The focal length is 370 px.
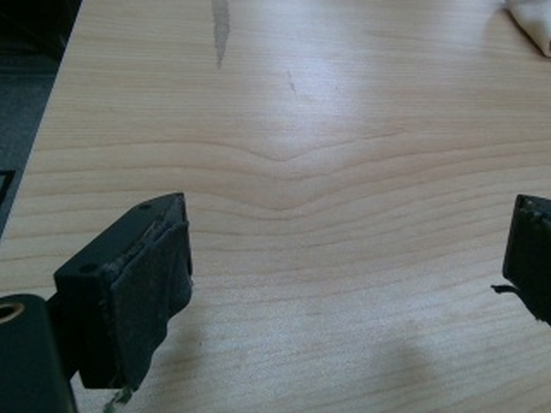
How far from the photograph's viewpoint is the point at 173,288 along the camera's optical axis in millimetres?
84

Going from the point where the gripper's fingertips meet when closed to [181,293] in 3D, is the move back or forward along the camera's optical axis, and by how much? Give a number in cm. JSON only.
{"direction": "back", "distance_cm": 2.3}

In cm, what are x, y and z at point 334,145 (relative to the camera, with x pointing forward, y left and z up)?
(15.7, -2.6, 2.6)

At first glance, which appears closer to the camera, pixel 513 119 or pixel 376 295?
pixel 376 295

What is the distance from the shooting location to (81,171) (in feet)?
0.445

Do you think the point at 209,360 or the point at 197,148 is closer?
the point at 209,360

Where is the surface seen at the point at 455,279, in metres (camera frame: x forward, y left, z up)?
(0.122, -0.062, -0.025)

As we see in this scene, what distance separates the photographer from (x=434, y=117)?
17.7cm

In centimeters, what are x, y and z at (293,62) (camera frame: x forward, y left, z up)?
(19.2, -1.0, 7.4)

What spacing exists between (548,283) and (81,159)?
0.480ft

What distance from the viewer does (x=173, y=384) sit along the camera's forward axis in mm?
98

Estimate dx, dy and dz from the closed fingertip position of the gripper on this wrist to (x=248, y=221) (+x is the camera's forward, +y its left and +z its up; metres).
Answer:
(0.018, 0.030, 0.001)

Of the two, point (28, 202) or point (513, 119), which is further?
point (513, 119)

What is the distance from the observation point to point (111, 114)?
0.155 m

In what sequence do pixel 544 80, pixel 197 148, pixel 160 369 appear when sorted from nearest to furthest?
pixel 160 369
pixel 197 148
pixel 544 80

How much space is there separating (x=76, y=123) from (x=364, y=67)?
14.0 centimetres

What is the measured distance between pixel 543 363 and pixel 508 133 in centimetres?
11.5

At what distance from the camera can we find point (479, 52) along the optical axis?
0.738ft

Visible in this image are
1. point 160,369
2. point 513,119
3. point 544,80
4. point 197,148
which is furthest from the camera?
point 544,80

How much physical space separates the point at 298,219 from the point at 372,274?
0.104ft

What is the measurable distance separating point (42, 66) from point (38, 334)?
1383mm

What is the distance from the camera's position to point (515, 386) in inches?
4.02

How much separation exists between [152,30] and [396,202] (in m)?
0.151

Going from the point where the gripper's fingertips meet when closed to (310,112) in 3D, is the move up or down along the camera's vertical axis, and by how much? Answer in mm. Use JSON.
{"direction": "up", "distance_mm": 49}

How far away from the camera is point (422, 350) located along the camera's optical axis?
0.107 meters

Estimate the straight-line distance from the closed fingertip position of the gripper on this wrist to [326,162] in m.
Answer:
0.046

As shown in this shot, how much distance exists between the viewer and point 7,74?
1.142m
